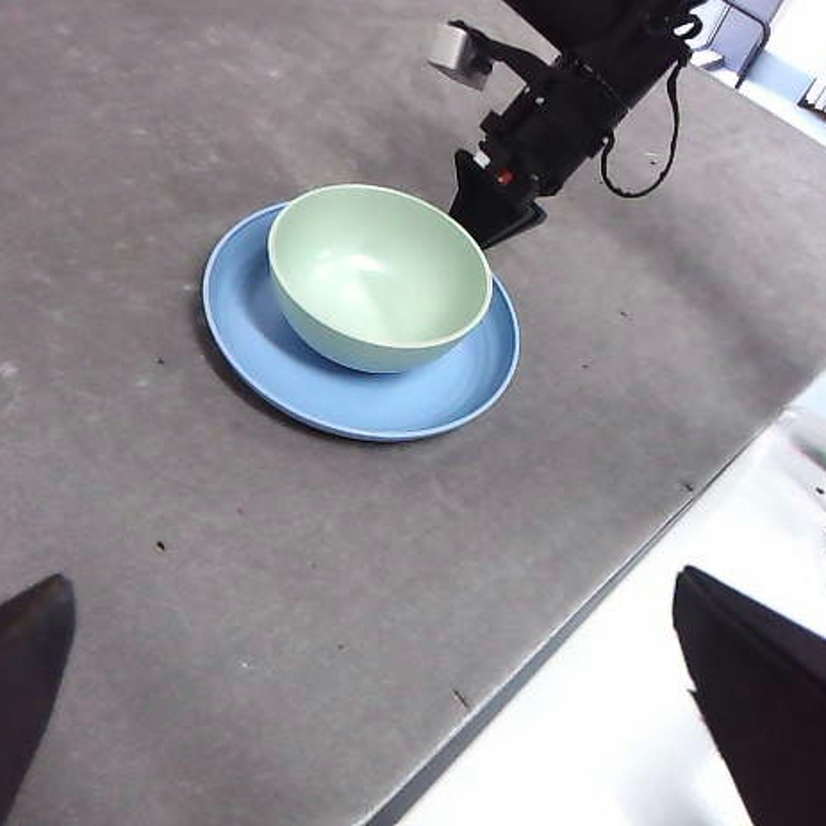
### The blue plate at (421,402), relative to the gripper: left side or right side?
Right

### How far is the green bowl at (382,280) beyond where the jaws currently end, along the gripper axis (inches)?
17.2 inches

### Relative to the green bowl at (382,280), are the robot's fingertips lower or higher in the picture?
Lower

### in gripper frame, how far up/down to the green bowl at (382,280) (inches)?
1.8 inches down

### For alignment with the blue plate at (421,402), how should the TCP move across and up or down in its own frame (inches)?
1.0 inches right, 4.0 inches down

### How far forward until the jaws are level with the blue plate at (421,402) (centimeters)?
35.2 centimeters

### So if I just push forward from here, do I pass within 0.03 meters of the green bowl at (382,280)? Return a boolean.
False

